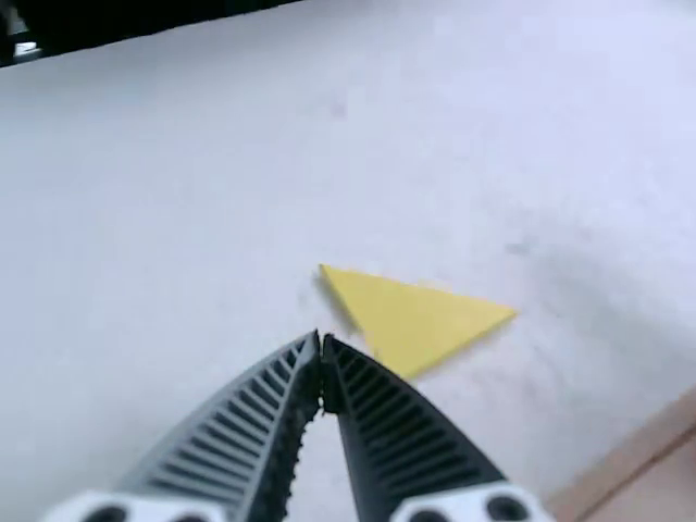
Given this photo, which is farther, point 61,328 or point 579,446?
point 61,328

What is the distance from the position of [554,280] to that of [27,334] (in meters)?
0.252

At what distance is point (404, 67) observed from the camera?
12.88 inches

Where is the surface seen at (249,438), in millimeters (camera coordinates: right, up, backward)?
(-18, -33, -91)

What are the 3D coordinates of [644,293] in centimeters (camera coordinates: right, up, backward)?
(13.9, -1.5, -23.1)

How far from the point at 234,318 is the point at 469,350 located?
0.360 feet

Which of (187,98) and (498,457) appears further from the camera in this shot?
(187,98)

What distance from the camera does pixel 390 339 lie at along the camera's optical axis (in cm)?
22.1

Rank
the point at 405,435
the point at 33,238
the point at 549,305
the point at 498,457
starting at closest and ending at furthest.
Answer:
the point at 405,435 → the point at 498,457 → the point at 549,305 → the point at 33,238

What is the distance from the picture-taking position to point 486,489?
0.078m

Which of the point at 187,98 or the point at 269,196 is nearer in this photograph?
the point at 269,196

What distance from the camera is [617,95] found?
0.305 meters

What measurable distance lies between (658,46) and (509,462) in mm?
300

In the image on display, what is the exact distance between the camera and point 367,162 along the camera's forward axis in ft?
0.930

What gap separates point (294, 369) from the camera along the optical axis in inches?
4.30

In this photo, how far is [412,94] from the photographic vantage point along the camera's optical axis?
0.314m

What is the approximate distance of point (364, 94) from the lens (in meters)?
0.315

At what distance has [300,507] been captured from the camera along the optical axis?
0.188 meters

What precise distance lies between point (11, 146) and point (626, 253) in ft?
1.171

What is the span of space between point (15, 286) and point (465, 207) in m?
0.235

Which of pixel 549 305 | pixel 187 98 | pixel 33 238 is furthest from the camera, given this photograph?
pixel 187 98

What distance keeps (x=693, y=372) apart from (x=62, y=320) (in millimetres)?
287

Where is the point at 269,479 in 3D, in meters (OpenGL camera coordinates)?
(-0.013, -0.037, -0.084)
